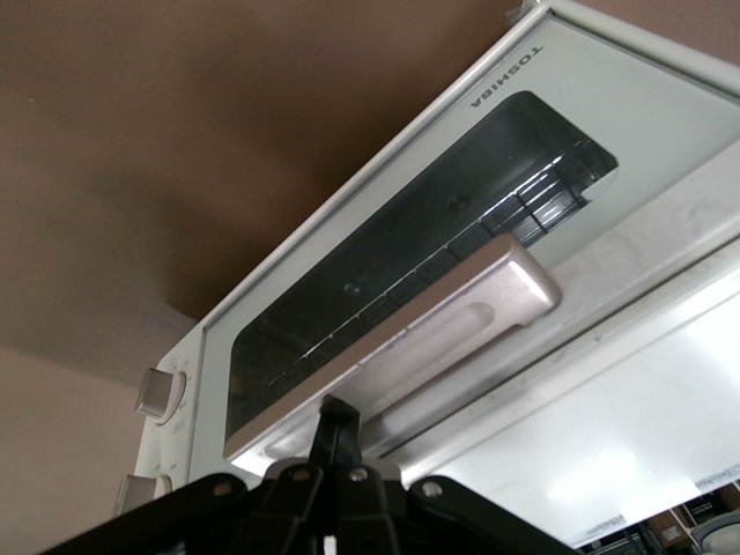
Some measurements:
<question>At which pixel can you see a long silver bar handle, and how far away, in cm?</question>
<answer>(428, 334), 13.6cm</answer>
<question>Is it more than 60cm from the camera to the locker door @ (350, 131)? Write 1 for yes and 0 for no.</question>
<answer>not in frame</answer>
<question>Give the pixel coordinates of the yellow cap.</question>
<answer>no yellow cap visible</answer>
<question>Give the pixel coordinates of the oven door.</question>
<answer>(392, 289)</answer>
